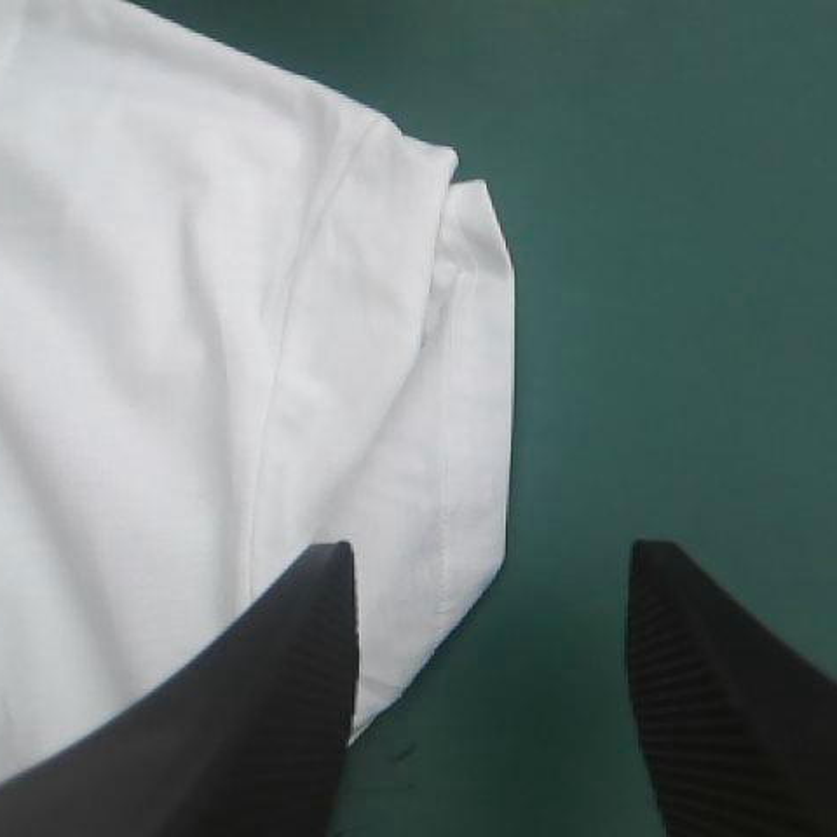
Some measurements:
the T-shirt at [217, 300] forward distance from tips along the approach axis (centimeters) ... 21
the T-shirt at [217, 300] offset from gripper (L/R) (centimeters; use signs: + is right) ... -10
